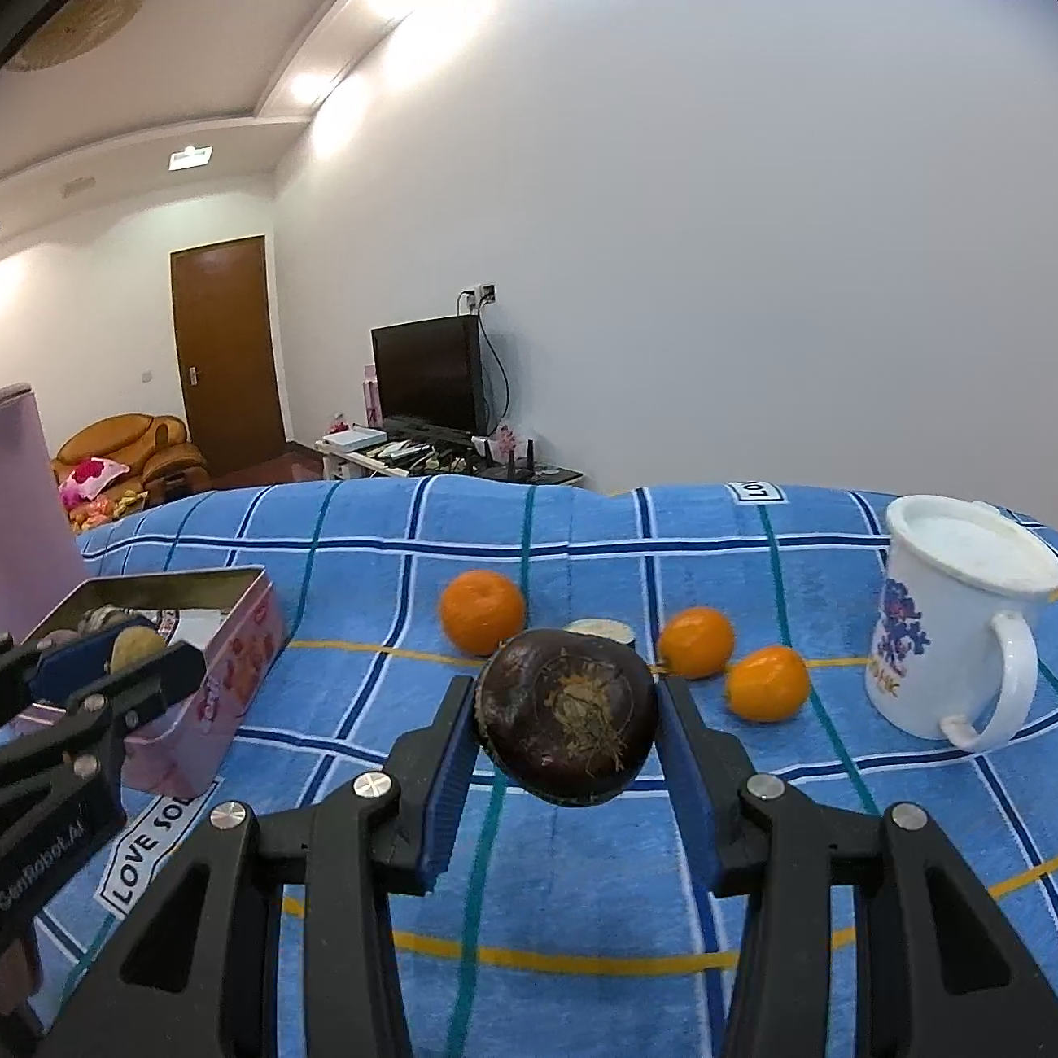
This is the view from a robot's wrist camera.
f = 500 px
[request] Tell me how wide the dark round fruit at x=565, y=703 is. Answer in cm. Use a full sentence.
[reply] The dark round fruit at x=565, y=703 is roughly 4.0 cm across.
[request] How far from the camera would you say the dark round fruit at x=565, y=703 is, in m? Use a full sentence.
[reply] The dark round fruit at x=565, y=703 has a depth from the camera of 0.105 m.
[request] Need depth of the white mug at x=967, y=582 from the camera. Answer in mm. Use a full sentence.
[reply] The white mug at x=967, y=582 lies at roughly 153 mm from the camera.
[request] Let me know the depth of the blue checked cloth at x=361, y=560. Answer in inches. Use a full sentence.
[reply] The blue checked cloth at x=361, y=560 sits 12.6 in from the camera.
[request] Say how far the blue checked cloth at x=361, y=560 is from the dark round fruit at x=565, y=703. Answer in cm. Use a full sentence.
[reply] Between the blue checked cloth at x=361, y=560 and the dark round fruit at x=565, y=703, the distance is 25.8 cm.
